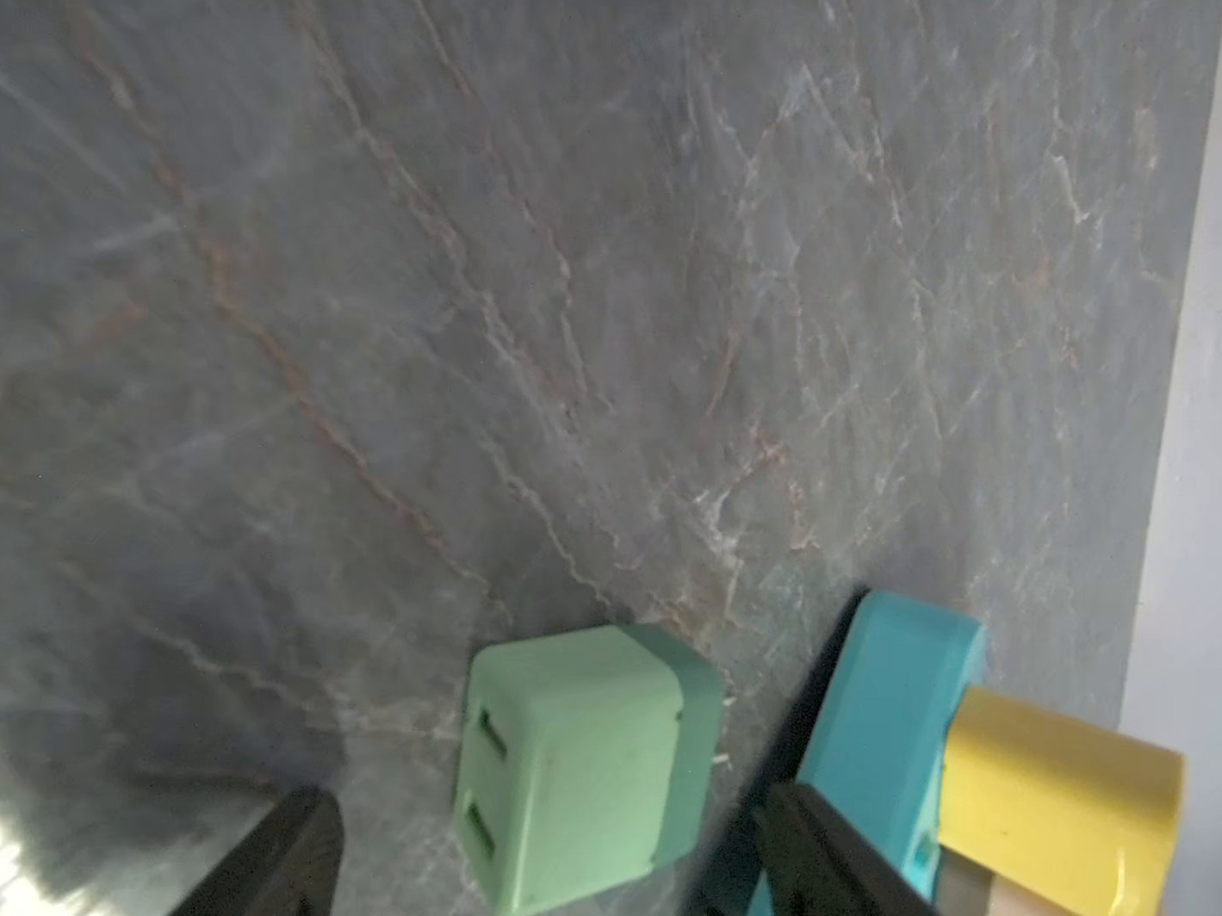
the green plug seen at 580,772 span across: 0.05 meters
